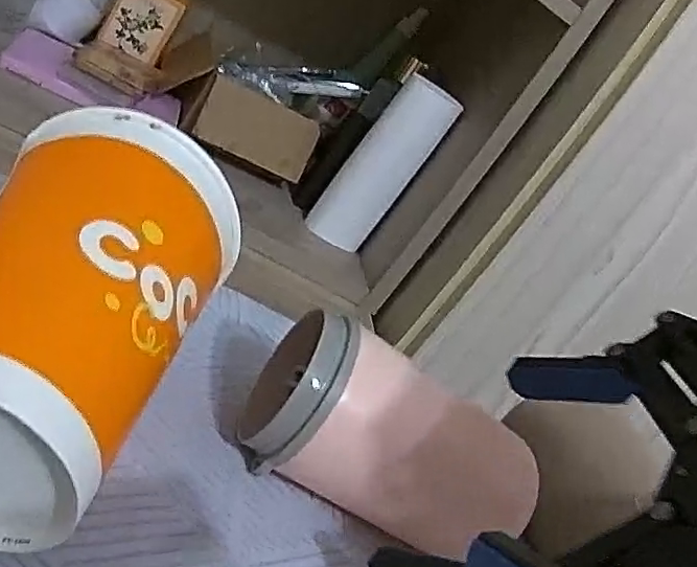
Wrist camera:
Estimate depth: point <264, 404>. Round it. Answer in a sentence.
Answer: Point <264, 404> lies at roughly 0.28 m from the camera.
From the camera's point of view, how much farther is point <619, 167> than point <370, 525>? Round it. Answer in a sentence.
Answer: The camera's distance to point <619, 167> is greater than its distance to point <370, 525> by 0.30 m.
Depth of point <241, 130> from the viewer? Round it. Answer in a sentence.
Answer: Looking through the camera, point <241, 130> is about 0.72 m away.
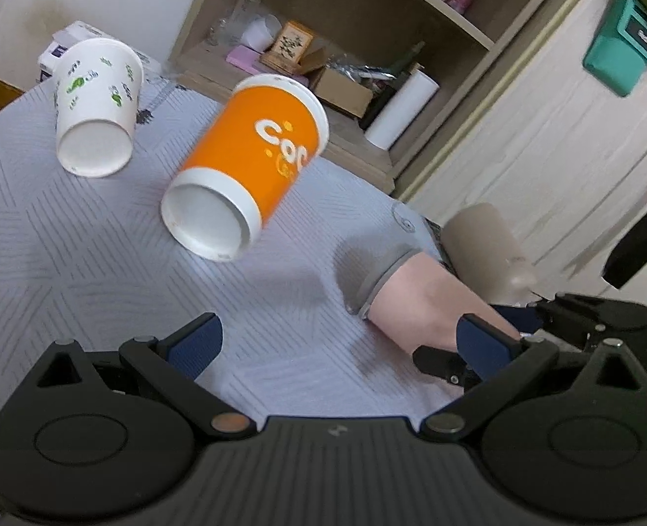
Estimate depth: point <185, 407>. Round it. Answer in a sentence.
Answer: Point <185, 407> lies at roughly 0.07 m from the camera.
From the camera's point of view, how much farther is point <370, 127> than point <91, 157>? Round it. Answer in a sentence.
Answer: The camera's distance to point <370, 127> is greater than its distance to point <91, 157> by 0.52 m.
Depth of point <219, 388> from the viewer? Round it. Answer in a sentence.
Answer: Looking through the camera, point <219, 388> is about 0.18 m away.
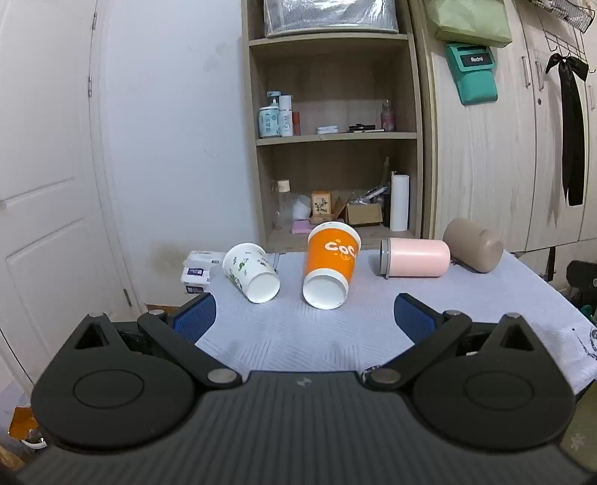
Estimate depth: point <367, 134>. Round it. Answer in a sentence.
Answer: Point <367, 134> lies at roughly 0.73 m from the camera.
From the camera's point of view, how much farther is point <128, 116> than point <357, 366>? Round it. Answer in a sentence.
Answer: The camera's distance to point <128, 116> is greater than its distance to point <357, 366> by 0.79 m.
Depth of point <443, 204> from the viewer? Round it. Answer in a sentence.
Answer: Looking through the camera, point <443, 204> is about 0.71 m away.
